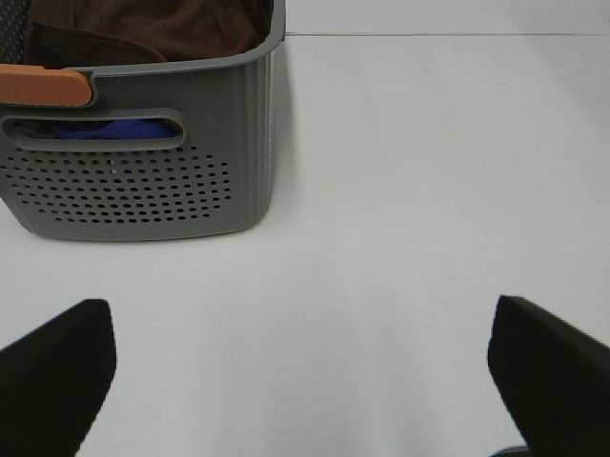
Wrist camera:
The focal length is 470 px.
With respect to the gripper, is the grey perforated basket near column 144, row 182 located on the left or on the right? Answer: left
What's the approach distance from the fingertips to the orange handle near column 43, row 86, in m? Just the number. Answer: 0.196
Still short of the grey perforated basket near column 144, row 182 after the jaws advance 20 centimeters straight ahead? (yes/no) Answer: yes
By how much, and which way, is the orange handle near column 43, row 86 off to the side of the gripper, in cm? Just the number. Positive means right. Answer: -15.5
